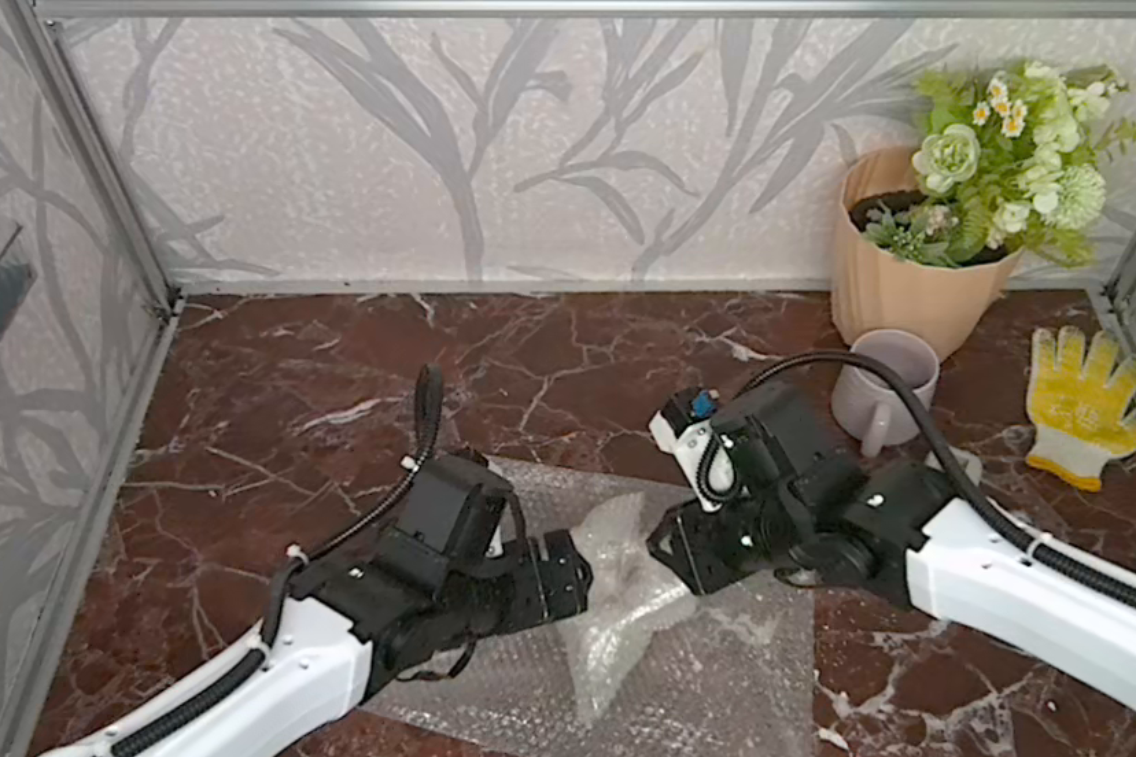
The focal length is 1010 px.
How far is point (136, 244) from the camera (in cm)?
118.5
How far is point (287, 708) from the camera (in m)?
0.536
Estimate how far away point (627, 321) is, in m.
1.203
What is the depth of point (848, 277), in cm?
108.0
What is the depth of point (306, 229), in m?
1.210
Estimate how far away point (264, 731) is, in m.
0.521
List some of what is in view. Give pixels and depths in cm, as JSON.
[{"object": "pale pink mug", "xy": [867, 405], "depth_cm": 103.4}, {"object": "terracotta flower pot", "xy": [876, 288], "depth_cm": 105.1}, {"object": "yellow work glove", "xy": [1077, 406], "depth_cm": 111.3}]
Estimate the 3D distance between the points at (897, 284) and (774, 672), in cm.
40.7
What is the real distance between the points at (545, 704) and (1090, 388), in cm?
70.3
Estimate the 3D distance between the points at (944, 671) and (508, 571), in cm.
43.4
